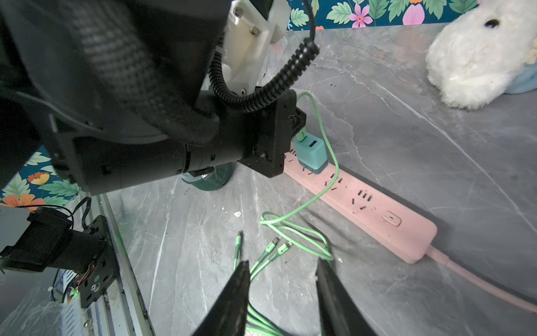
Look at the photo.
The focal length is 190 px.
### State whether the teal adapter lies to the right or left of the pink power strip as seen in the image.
left

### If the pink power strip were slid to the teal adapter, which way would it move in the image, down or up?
up

